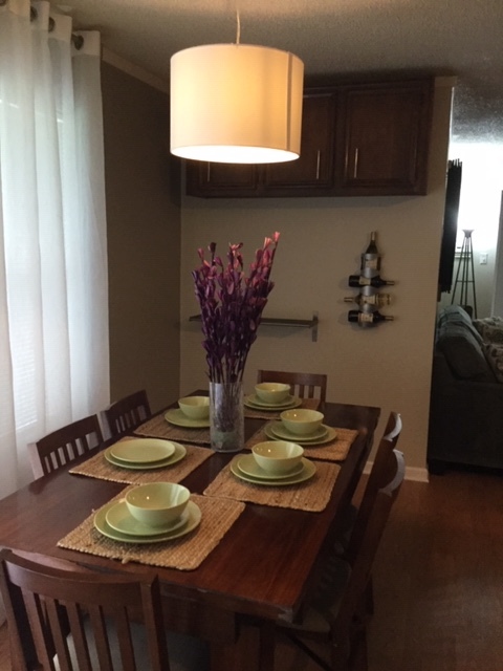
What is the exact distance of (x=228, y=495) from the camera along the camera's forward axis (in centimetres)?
163

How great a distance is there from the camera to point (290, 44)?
285 centimetres

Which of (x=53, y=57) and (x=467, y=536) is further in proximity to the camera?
(x=467, y=536)

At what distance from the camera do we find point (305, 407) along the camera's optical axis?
253cm

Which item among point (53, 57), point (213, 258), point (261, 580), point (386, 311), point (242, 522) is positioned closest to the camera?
point (261, 580)

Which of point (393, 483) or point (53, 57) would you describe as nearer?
point (393, 483)

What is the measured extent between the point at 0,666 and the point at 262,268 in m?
1.71

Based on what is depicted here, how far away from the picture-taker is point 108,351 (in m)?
2.92

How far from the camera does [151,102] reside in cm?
348

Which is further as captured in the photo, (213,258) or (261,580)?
(213,258)

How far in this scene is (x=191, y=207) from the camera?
3963 millimetres

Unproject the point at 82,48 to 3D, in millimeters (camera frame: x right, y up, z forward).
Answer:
(-785, 1330, 2643)

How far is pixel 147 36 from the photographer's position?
9.06ft

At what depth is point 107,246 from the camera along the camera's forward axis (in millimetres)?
2977

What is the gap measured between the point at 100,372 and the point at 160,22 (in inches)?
65.4

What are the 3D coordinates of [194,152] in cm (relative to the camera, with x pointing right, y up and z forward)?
(-20, 64, 198)

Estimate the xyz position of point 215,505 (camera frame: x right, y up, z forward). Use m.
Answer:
(-0.10, -0.47, 1.56)

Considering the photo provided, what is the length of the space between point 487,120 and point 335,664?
4023 millimetres

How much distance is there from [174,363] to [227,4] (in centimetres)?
236

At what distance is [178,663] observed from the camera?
140 cm

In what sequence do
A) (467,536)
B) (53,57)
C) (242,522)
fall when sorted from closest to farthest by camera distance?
(242,522), (53,57), (467,536)

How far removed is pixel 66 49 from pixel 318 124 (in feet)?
4.83

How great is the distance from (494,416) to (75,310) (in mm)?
2647
